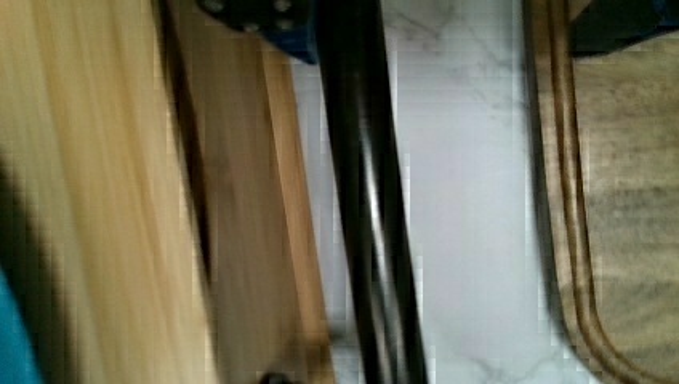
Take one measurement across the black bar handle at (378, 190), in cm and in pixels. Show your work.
True span: about 2.0 cm
Edge pixels: (338, 196), (401, 188)
Apparent span = sqrt((401 - 338)^2 + (196 - 188)^2) = 64 px
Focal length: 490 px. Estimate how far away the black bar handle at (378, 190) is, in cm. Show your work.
Distance from the camera = focal length * true span / apparent span = 490 * 2.0 / 64 = 15.3 cm
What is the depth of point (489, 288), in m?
0.239
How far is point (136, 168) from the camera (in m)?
0.119
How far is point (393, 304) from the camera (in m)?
0.156
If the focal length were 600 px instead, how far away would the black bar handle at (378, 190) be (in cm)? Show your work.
Distance from the camera = focal length * true span / apparent span = 600 * 2.0 / 64 = 18.8 cm
